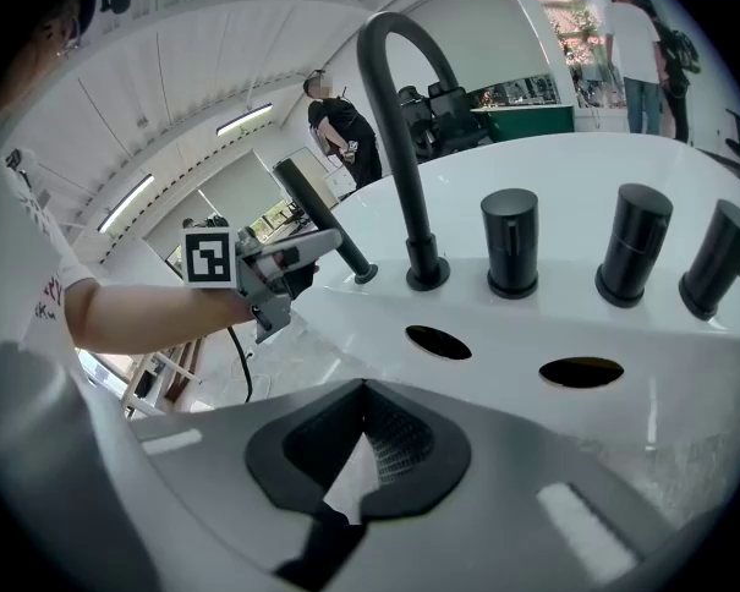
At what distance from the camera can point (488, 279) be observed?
15.7cm

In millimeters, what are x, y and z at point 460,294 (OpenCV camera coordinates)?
(89, -2, 172)

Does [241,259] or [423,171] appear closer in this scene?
[241,259]

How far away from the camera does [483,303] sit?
153mm

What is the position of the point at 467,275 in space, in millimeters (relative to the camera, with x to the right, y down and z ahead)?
(101, -20, 177)

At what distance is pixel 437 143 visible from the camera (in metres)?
1.623

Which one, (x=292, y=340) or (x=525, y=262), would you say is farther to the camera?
(x=292, y=340)

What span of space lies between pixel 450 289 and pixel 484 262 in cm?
4.7

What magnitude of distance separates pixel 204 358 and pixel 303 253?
3.080m

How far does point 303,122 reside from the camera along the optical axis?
10.091ft

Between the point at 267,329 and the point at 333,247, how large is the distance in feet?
0.455

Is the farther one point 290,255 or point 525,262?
point 290,255

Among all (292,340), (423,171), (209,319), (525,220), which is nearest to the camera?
(525,220)

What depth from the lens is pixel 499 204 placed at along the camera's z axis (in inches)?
4.10

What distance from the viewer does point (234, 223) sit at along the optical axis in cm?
352.4

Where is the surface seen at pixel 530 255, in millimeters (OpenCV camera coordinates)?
(116, -29, 107)

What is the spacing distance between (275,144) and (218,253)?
17.447 feet

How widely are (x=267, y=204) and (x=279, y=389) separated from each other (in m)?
4.385

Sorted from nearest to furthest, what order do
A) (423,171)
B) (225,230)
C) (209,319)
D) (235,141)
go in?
(225,230)
(209,319)
(423,171)
(235,141)

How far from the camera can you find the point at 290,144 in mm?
3578

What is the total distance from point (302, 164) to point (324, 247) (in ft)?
15.955

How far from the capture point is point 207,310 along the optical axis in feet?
0.608

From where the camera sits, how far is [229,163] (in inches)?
119.50
